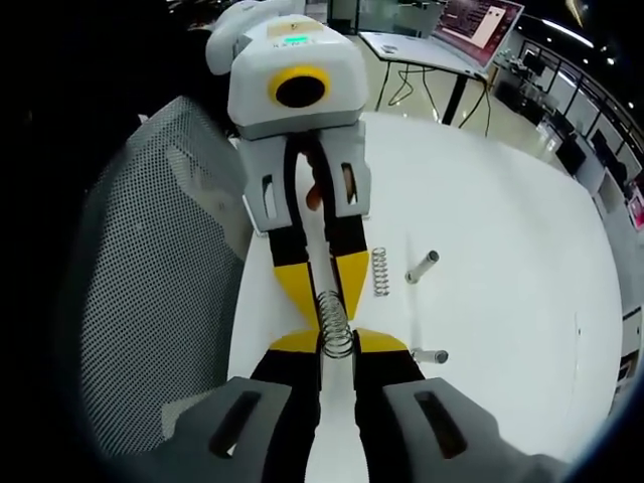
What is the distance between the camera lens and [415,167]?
31.0cm

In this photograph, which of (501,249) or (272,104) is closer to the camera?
(272,104)

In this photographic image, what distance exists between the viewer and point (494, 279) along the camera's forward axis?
21.9cm

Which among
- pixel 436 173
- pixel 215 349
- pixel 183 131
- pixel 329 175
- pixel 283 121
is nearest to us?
pixel 283 121

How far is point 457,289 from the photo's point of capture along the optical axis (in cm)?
21.5

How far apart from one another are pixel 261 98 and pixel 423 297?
0.751ft

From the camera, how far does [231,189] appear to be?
9.55 inches

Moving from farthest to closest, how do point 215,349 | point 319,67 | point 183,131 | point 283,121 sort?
point 215,349 > point 183,131 > point 283,121 > point 319,67

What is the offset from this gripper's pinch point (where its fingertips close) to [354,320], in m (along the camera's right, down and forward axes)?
(0.021, 0.021, 0.077)

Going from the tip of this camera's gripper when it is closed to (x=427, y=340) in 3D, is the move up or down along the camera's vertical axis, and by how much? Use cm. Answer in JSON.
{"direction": "down", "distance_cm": 4.6}

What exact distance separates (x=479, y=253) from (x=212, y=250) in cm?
33.5

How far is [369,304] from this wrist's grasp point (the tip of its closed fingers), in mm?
93

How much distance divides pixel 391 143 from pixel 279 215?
0.298 metres

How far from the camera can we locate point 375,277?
0.735 ft

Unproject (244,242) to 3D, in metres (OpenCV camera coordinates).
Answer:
(-0.111, 0.005, 0.261)

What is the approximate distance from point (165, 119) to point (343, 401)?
324mm

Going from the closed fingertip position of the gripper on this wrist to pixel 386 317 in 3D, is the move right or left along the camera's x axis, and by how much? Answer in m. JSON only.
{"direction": "right", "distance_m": 0.055}

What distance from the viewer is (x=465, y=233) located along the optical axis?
25.2 centimetres

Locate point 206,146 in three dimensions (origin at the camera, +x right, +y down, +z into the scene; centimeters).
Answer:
(-13.9, -10.4, 19.6)

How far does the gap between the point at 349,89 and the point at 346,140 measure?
0.141ft

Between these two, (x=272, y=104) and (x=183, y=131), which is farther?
(x=183, y=131)

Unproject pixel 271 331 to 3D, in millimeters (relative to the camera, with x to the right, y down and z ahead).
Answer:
(-59, 94, 195)

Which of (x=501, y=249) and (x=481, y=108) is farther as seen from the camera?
(x=481, y=108)

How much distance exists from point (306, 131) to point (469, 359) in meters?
0.272

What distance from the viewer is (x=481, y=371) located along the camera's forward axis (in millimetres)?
163

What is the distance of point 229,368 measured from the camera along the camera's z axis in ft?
0.566

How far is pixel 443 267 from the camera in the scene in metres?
0.229
